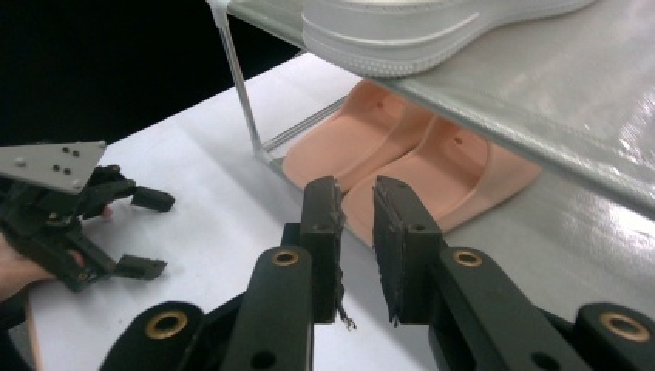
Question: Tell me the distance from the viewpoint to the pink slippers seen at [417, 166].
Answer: ~13.9 in

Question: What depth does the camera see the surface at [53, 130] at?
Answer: ~41.0 in

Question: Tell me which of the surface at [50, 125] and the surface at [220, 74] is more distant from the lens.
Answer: the surface at [220, 74]

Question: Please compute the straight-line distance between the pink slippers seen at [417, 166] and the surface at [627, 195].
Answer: ~9.2 in

